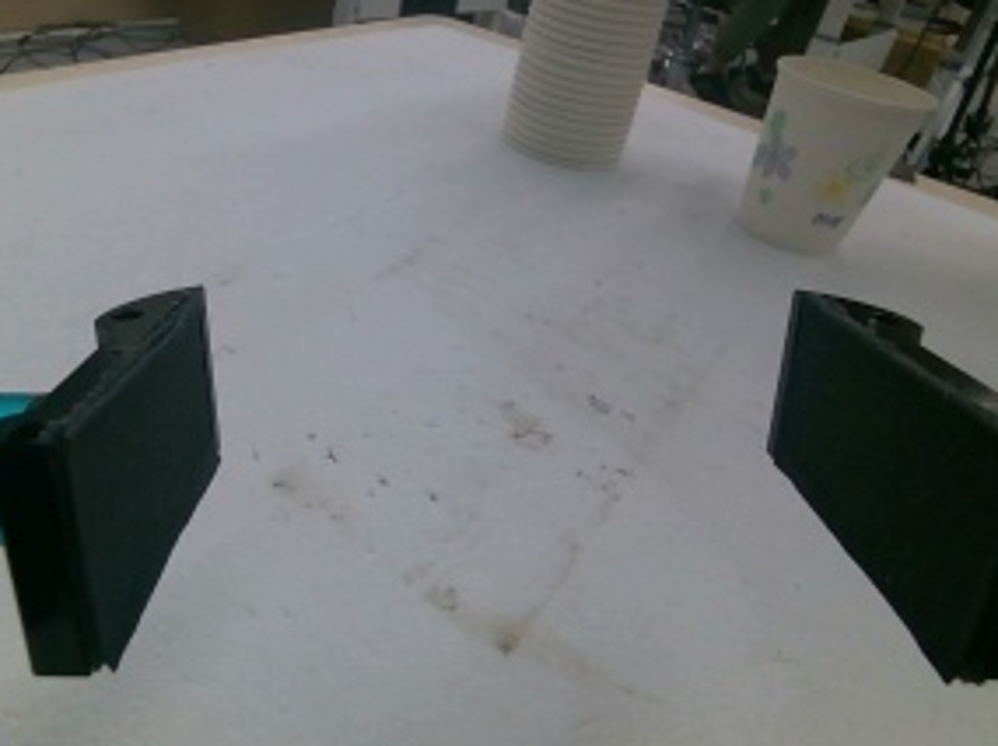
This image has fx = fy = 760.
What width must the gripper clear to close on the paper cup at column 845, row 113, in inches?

I'd put it at 2.3 in.

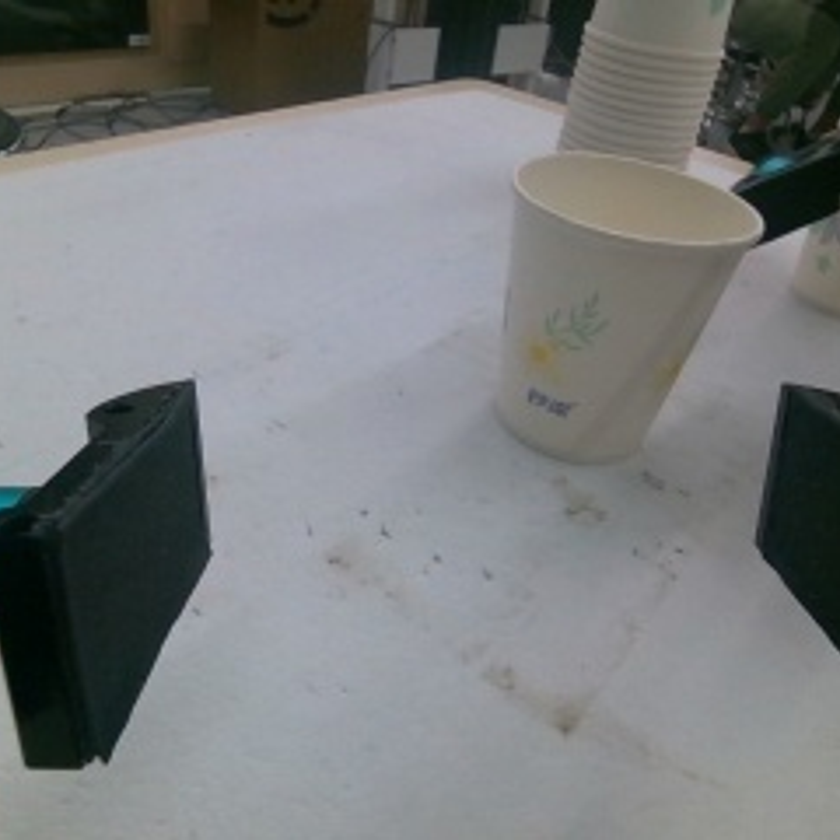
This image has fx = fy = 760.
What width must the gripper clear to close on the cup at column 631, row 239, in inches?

I'd put it at 2.2 in.

